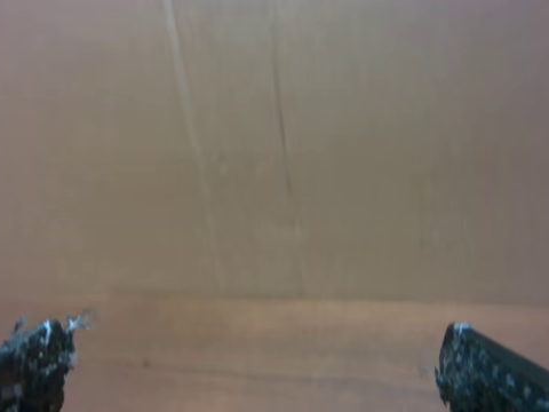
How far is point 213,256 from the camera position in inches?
24.41

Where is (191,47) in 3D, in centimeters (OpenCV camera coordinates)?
(-11.5, -21.9, 50.7)

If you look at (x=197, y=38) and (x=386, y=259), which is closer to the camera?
(x=197, y=38)

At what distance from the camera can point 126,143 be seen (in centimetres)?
58.9

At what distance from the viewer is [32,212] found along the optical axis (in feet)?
2.30

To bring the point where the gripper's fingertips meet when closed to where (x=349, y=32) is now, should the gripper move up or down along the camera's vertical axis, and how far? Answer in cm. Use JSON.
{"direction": "up", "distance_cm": 24.4}

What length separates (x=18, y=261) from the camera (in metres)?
0.76

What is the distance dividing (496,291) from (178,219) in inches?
18.95

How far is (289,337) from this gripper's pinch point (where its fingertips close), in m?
0.45

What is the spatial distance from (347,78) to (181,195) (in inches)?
12.13

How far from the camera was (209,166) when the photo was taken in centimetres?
56.4

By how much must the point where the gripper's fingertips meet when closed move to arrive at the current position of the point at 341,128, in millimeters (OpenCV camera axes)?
(92, -136, 398)

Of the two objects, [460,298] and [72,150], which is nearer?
[460,298]

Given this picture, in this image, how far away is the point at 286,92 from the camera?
49.5 centimetres

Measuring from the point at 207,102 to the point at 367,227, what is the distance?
0.29m

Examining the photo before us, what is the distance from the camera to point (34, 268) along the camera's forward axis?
75.4 cm

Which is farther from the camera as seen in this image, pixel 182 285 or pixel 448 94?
pixel 182 285

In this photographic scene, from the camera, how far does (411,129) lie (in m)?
0.47

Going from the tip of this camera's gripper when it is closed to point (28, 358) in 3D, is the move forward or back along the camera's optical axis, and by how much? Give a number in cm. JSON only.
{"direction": "back", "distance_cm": 2.3}

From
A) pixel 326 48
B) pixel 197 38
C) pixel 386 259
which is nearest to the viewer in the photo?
pixel 326 48

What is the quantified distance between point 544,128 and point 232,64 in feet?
1.27

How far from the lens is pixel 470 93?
1.438 feet

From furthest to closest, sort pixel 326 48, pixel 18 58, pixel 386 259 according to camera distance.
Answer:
pixel 18 58
pixel 386 259
pixel 326 48

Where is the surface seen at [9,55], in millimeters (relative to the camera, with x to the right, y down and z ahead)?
(-438, -249, 592)

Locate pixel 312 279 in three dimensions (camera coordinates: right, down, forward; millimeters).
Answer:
(60, 115, 584)

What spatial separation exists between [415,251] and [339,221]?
11.3 centimetres

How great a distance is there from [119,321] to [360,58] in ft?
1.80
